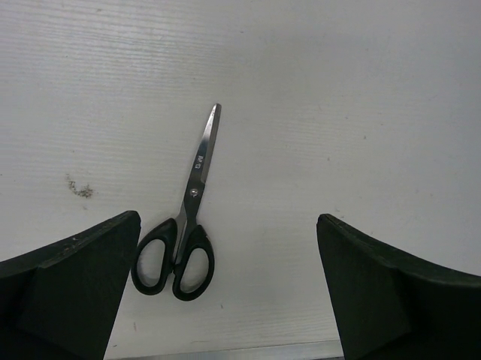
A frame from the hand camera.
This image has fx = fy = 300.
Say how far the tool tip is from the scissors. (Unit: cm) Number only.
9.3

